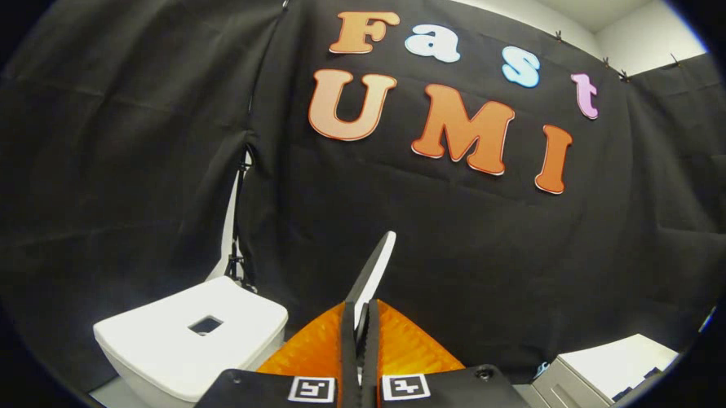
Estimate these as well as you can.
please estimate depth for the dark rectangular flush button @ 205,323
41.4 cm
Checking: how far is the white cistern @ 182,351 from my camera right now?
30.2 cm
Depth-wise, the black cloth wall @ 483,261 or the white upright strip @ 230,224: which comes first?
the black cloth wall
